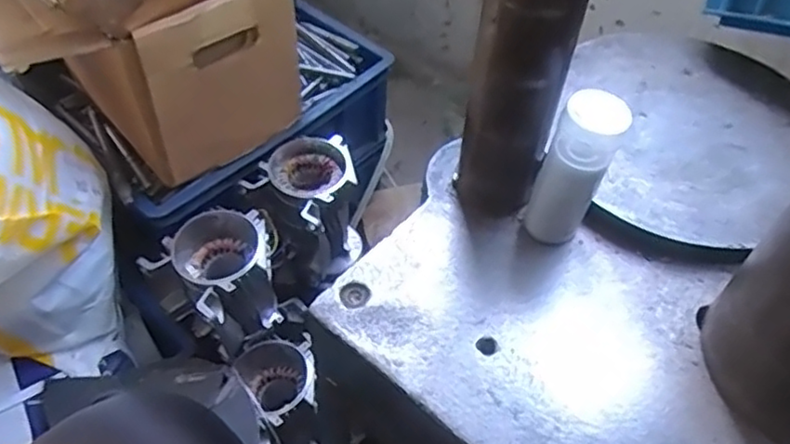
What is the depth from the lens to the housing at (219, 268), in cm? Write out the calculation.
Edge pixels: (136, 264), (270, 264)
True size across the view ~ 15.5 cm
Size in the image = 270 - 136 = 134 px
Focal length ~ 650 px
Distance from the camera = focal length * true size / size in the image = 650 * 15.5 / 134 = 75.2 cm
